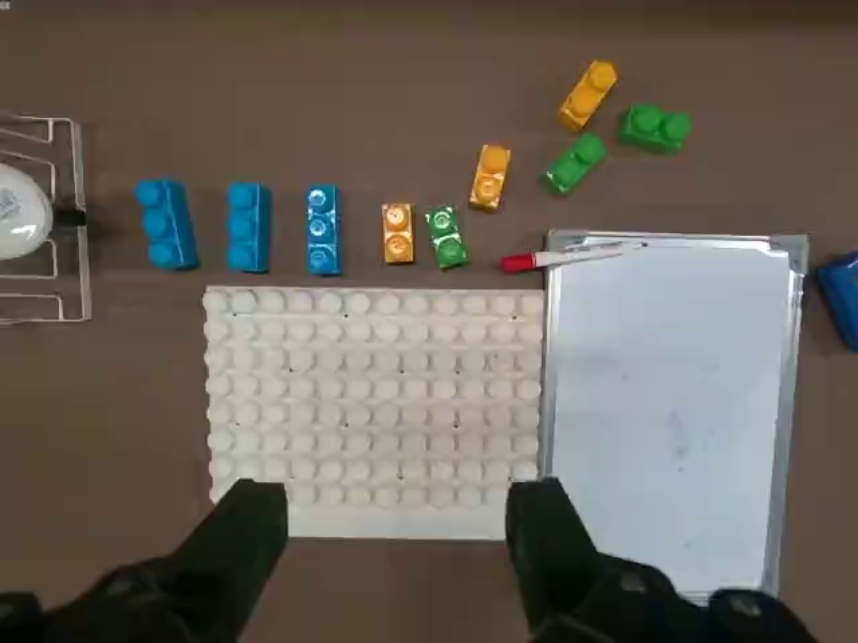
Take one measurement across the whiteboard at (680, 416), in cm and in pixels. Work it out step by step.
Real span ~ 29.4 cm
Edges: (540, 413), (791, 420)
Span in the image = sqrt((791 - 540)**2 + (420 - 413)**2) = 251 px
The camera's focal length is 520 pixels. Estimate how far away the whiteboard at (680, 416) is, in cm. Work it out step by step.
Distance from the camera = focal length * real span / span in the image = 520 * 29.4 / 251 = 60.9 cm
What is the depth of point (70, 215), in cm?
51.9
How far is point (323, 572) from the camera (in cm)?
62.8
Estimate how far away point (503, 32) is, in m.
0.572
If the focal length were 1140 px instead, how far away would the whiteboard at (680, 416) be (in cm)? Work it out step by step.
Distance from the camera = focal length * real span / span in the image = 1140 * 29.4 / 251 = 133.5 cm
